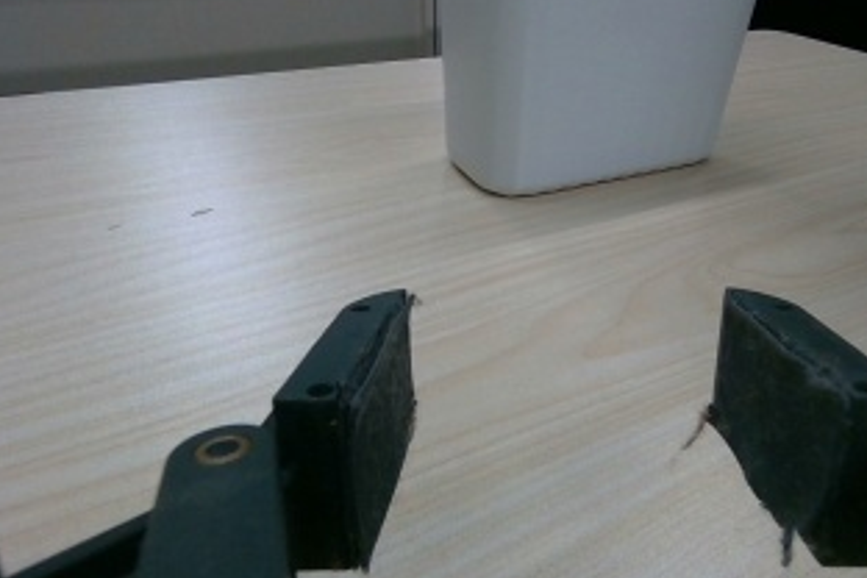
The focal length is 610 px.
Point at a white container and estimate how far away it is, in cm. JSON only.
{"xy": [590, 40], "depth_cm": 24.5}
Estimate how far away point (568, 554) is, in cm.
13.6
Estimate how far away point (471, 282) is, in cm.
22.1
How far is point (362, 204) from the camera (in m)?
0.27
